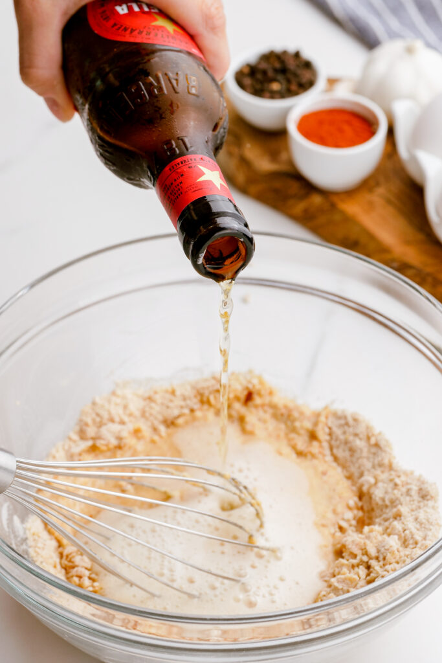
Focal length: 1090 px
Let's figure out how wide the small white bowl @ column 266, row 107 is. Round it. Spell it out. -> seven centimetres
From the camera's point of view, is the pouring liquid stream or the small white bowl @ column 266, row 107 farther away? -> the small white bowl
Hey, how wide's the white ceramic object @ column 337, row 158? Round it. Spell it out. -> seven centimetres
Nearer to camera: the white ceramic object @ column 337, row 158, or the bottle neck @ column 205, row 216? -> the bottle neck
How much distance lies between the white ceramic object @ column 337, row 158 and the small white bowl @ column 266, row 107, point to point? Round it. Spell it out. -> seven centimetres
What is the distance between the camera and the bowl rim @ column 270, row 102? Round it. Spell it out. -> seventy-four centimetres
